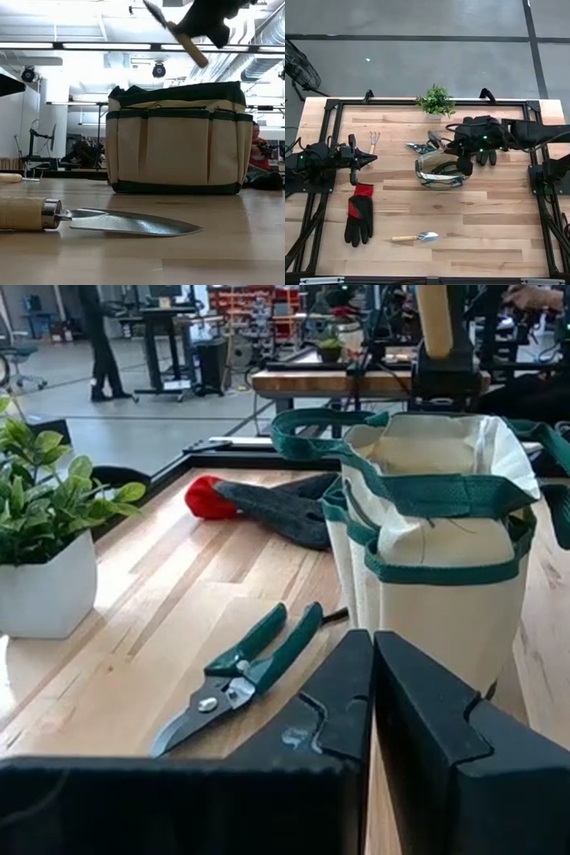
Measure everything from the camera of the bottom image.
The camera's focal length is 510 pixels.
1. How much distance separates the camera from the small potted plant at <8, 523>? Spell it out.
Twelve inches.
2. Tell me the sideways offset of the small potted plant at <8, 523> relative to the end effector. Spell it out.
Left eight inches.
